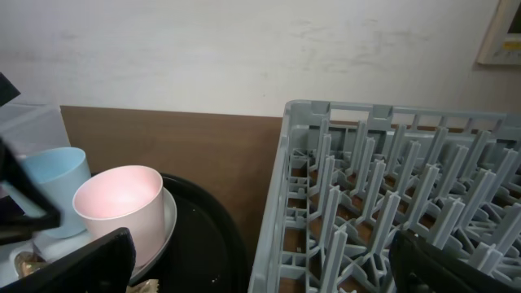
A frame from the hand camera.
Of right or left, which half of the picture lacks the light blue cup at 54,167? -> right
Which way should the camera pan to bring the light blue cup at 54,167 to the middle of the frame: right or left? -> left
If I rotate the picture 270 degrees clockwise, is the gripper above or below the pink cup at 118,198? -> above
